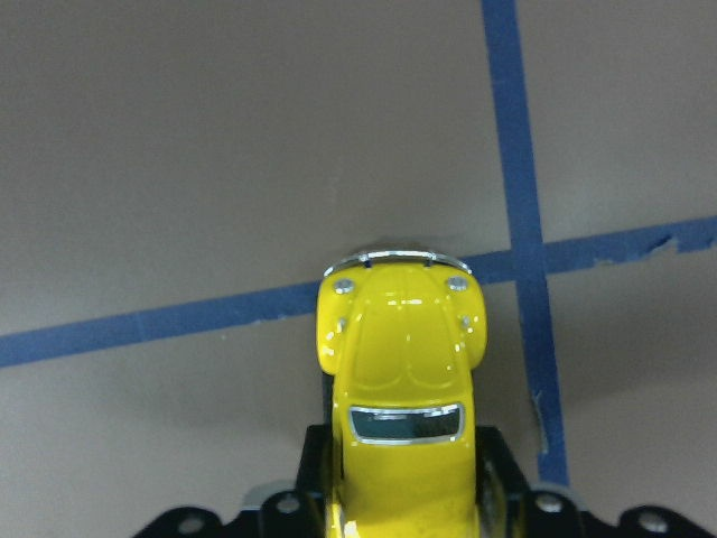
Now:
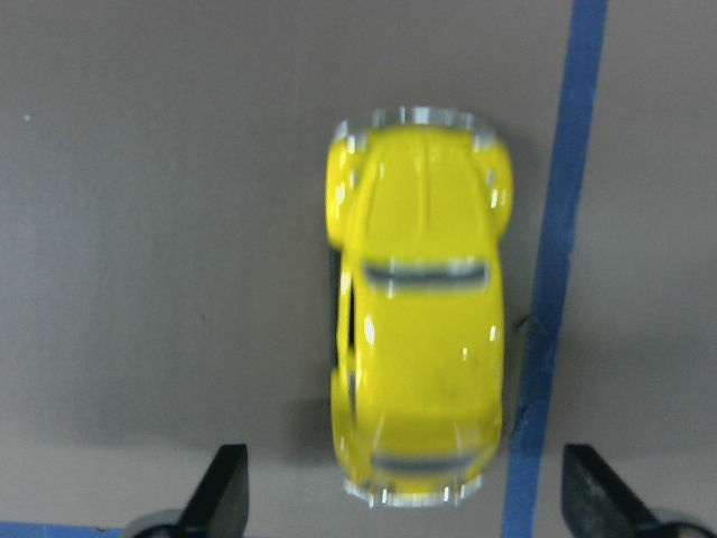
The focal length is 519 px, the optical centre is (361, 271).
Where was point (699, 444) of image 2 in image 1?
out of view
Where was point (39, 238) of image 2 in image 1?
out of view
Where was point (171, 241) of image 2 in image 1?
out of view
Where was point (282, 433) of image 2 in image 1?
out of view
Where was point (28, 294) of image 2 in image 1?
out of view
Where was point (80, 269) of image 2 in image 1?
out of view
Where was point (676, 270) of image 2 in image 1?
out of view
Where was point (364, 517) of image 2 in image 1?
out of view
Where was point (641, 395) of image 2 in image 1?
out of view
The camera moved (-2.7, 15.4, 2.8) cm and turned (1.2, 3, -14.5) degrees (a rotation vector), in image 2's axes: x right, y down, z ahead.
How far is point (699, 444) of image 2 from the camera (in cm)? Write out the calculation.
In image 1: out of view, so can't triangulate
Depth: about 16.6 cm
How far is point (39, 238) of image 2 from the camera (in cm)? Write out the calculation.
In image 1: out of view, so can't triangulate
Depth: about 14.8 cm
